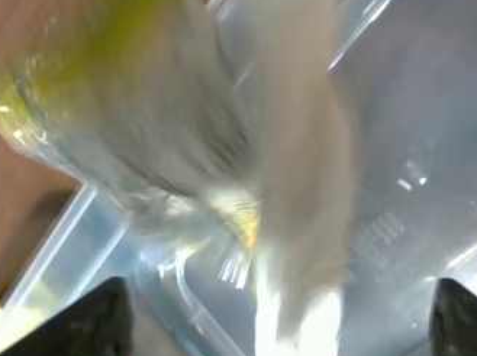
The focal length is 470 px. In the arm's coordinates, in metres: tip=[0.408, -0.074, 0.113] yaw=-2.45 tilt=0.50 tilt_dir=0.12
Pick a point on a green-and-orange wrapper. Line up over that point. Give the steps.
Green-and-orange wrapper: pixel (112, 61)
Spot straight below the gripper: (392, 187)
Gap right in the image ~ -0.152 m
Gap up in the image ~ 0.053 m
Image right, in the arm's axes = (cos(yaw), sin(yaw)) = (cos(-2.45), sin(-2.45)) = (-0.770, -0.638)
Image up, in the arm's axes = (-sin(yaw), cos(yaw)) = (0.638, -0.770)
Move = gap right * image right + gap up * image up = -0.152 * (-0.770, -0.638) + 0.053 * (0.638, -0.770) = (0.151, 0.056) m
Target = tip + move = (0.408, -0.074) + (0.151, 0.056) = (0.559, -0.018) m
Distance to move = sqrt(0.151**2 + 0.056**2) = 0.161 m
Lined up already (within 0.02 m)? 0.161 >= 0.02, so no
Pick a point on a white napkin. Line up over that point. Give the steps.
White napkin: pixel (295, 178)
Spot straight below the gripper: (392, 187)
Gap right in the image ~ -0.043 m
Gap up in the image ~ 0.000 m
Image right, in the arm's axes = (cos(yaw), sin(yaw)) = (cos(-2.45), sin(-2.45)) = (-0.770, -0.638)
Image up, in the arm's axes = (-sin(yaw), cos(yaw)) = (0.638, -0.770)
Move = gap right * image right + gap up * image up = -0.043 * (-0.770, -0.638) + 0.000 * (0.638, -0.770) = (0.033, 0.027) m
Target = tip + move = (0.408, -0.074) + (0.033, 0.027) = (0.441, -0.047) m
Distance to move = sqrt(0.033**2 + 0.027**2) = 0.043 m
Lined up already (within 0.02 m)? 0.043 >= 0.02, so no
